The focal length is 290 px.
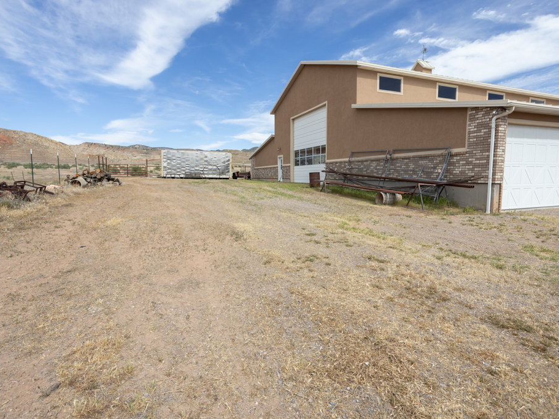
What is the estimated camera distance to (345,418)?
1.96 meters

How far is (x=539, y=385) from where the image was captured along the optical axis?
84.8 inches

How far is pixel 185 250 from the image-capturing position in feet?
18.3

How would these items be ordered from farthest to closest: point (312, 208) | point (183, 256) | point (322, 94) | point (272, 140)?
point (272, 140)
point (322, 94)
point (312, 208)
point (183, 256)

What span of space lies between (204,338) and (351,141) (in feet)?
48.2

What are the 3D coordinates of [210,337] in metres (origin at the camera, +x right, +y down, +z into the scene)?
(-0.67, 1.25, 2.87)

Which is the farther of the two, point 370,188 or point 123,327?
point 370,188

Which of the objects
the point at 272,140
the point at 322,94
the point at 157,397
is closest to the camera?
the point at 157,397

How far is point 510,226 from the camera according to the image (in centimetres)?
777

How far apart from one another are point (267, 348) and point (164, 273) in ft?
7.95

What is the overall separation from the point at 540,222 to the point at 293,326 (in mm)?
8922

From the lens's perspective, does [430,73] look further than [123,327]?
Yes

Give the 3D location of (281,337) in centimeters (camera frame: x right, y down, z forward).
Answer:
(2, 125, 286)

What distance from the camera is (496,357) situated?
2.47m

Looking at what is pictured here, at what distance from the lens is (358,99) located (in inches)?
611

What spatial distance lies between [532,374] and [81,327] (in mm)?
4080

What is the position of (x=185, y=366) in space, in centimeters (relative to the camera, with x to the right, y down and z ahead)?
(-79, 132, 248)

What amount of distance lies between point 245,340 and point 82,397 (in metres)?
1.28

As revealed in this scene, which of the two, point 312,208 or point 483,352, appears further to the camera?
point 312,208

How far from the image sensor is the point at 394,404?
2034 mm

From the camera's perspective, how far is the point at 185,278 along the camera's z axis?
4.30 meters

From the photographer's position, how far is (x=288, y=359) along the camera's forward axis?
8.32ft

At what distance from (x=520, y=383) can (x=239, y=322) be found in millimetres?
2452
